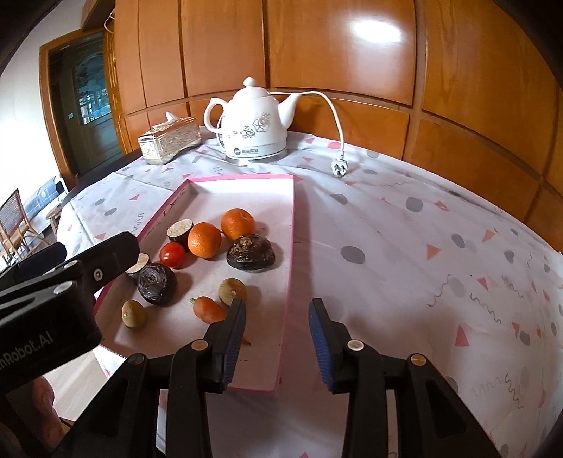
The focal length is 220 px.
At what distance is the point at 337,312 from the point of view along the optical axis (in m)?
0.187

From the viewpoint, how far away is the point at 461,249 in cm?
24.8

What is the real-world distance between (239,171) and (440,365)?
43.8cm

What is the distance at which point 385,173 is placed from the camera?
0.408 meters

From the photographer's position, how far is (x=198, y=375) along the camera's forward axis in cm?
6.2

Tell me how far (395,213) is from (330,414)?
0.292 m

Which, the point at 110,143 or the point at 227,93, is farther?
the point at 110,143

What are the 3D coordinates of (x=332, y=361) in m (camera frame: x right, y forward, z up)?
(0.020, 0.070, -0.042)

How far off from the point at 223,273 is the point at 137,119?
49.11 inches

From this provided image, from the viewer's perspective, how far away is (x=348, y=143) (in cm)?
47.0

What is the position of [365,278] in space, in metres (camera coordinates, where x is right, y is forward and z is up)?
(0.094, 0.215, -0.034)

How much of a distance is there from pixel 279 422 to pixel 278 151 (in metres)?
0.480

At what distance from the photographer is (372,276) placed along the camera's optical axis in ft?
0.713

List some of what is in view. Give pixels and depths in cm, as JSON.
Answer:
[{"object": "white floral kettle", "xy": [253, 125], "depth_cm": 39.0}, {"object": "pink-rimmed tray", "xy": [287, 268], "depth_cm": 22.5}, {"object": "red tomato", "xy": [172, 254], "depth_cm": 21.6}, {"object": "silver tissue box", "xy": [169, 144], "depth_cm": 51.0}, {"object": "small carrot", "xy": [209, 309], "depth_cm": 16.8}]

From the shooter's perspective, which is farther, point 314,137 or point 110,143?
point 110,143

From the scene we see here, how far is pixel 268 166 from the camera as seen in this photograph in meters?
0.408

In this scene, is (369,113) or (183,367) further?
(369,113)

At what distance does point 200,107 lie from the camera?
64.2 centimetres
